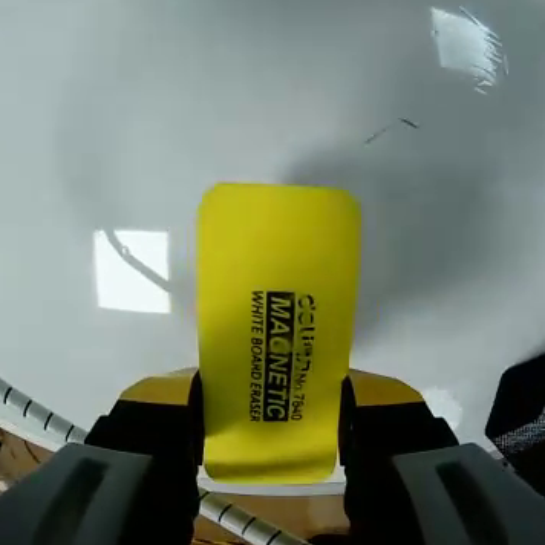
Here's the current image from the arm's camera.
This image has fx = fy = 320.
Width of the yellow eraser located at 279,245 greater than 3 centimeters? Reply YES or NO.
YES
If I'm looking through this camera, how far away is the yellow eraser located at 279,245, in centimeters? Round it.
The depth is 9 centimeters.
